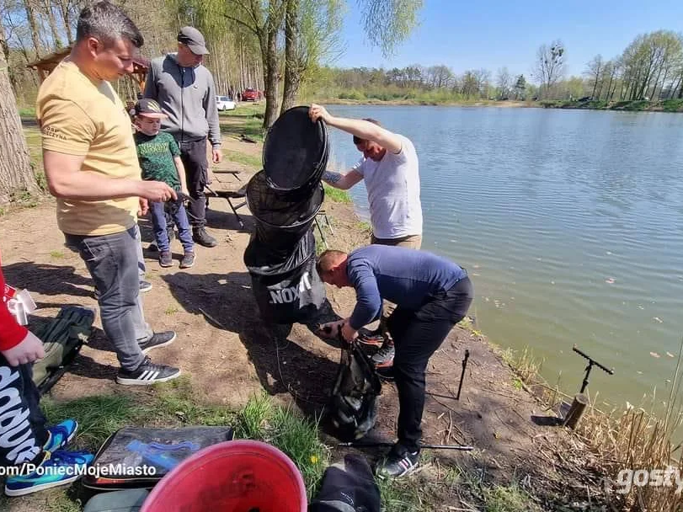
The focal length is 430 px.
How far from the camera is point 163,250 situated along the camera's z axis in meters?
4.24

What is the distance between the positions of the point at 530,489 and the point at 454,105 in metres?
80.2

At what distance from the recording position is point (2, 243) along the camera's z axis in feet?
14.5

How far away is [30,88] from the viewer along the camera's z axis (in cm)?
2194

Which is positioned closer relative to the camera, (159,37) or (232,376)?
(232,376)

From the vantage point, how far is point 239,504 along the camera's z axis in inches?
68.4

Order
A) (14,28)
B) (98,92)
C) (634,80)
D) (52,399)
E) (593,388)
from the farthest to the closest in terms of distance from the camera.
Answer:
(634,80)
(14,28)
(593,388)
(52,399)
(98,92)

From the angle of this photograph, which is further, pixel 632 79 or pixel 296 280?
pixel 632 79

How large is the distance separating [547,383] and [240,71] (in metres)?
41.1

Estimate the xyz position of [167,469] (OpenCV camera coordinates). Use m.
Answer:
(-0.77, 0.94, 1.92)

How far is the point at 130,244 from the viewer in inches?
92.8

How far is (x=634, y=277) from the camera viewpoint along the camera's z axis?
6635 mm

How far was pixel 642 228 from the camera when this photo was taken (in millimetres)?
8792

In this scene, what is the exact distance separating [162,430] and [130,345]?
62cm

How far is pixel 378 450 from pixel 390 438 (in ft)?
0.45

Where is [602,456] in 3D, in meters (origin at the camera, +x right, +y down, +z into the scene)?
(1.72, 1.32, 2.80)

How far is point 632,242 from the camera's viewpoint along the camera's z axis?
26.4 feet

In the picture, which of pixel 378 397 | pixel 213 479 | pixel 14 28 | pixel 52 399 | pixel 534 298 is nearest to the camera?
pixel 213 479

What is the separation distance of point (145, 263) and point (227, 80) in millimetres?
34243

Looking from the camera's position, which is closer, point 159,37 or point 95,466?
point 95,466

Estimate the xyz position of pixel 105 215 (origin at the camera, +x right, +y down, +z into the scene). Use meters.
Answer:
(-1.20, -0.21, 2.22)

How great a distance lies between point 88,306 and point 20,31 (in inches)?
840

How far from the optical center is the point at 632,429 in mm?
2615
